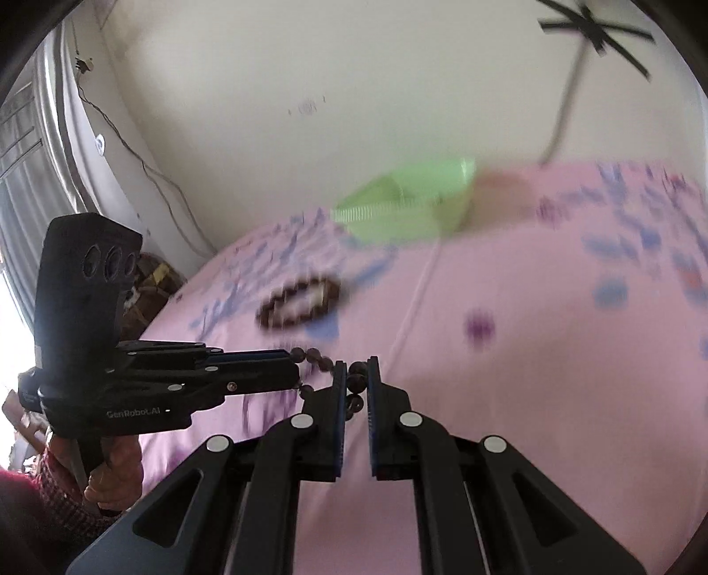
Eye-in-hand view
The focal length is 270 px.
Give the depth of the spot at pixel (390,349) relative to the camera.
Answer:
20.0 cm
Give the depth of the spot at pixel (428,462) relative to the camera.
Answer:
6.0 cm
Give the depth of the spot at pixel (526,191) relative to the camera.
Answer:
29.7 cm
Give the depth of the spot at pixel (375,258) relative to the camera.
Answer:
30.9 cm
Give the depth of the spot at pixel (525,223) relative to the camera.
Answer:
24.6 cm
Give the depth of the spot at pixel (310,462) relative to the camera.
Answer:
6.7 cm
